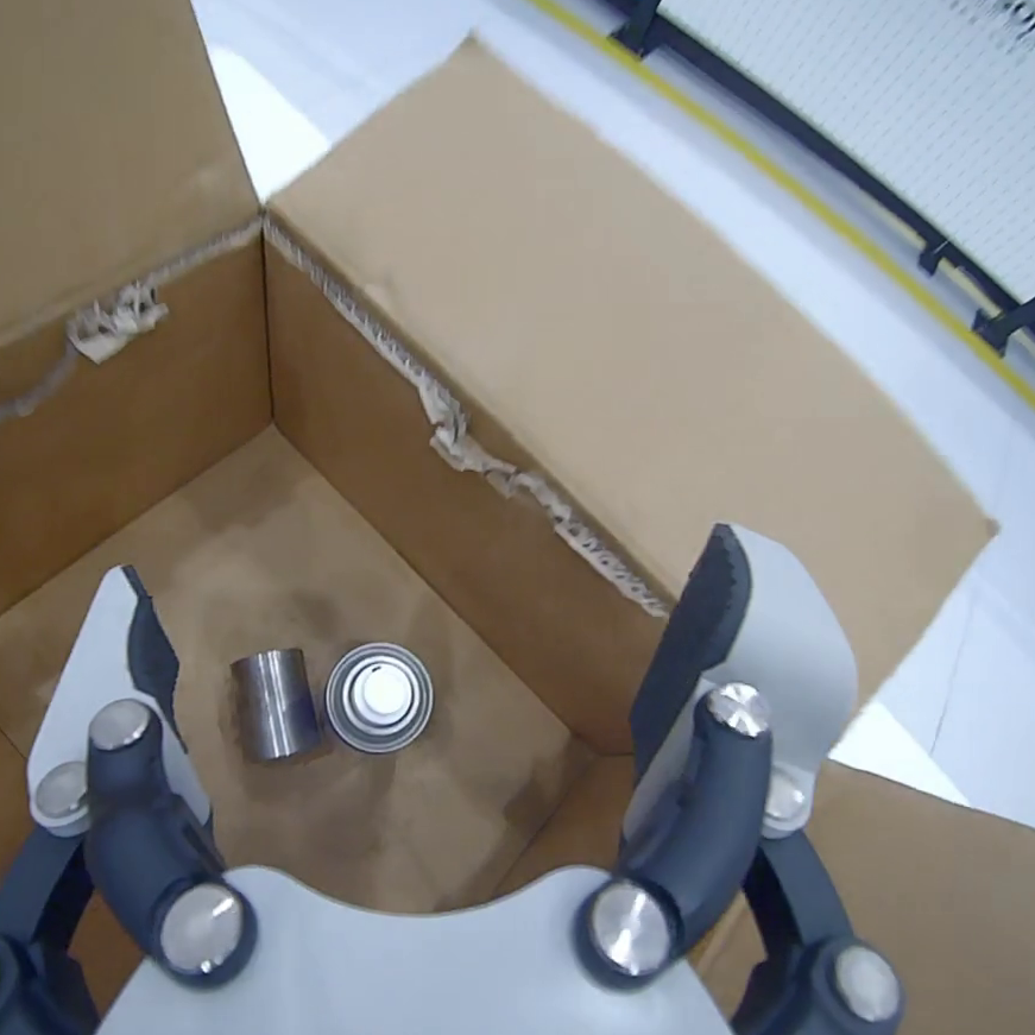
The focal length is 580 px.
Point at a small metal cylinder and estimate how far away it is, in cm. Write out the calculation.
Position in the image: (276, 706)
Edges: (267, 651), (286, 760)
Size in pixels = √((286 - 267)² + (760 - 651)²) = 111 px
Real size ≈ 5.3 cm
Distance = focal length · real size / size in pixels = 580 · 5.3 / 111 = 27.7 cm
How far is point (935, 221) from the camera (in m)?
1.613
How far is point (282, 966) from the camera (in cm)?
6.3
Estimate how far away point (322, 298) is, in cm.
24.0
